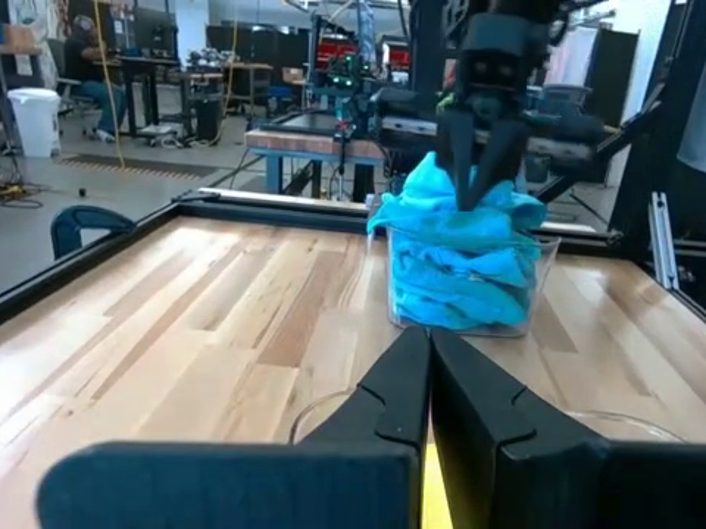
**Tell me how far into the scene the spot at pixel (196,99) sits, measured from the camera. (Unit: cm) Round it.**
The camera is 514 cm from the spot at pixel (196,99).

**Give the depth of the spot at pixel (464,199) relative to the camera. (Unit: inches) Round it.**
14 in.

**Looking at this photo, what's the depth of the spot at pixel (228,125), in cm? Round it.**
Estimated at 552 cm.

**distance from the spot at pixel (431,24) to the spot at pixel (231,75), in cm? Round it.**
roughly 471 cm

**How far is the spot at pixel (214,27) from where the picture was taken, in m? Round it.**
Maybe 4.88 m.

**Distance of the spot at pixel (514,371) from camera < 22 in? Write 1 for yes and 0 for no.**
1

